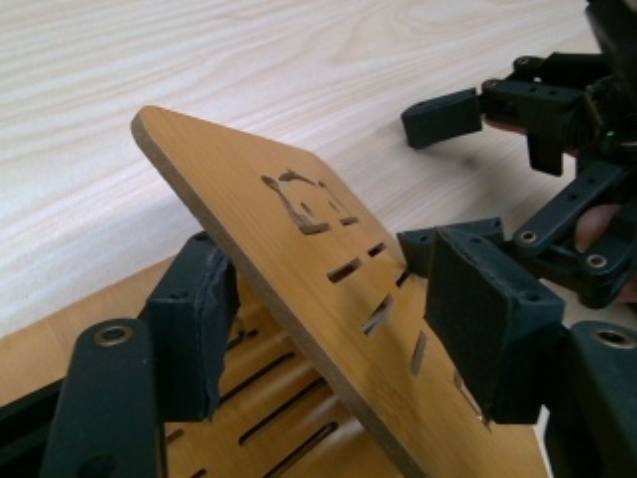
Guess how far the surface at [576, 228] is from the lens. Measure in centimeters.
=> 16.0 cm.
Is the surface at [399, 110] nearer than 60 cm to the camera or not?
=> Yes.
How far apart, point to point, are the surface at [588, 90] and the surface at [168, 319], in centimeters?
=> 20.0 cm.
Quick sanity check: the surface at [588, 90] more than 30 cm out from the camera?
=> No.
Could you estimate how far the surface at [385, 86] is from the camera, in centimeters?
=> 27.0 cm.
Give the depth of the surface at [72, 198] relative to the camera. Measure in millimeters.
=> 174 mm.
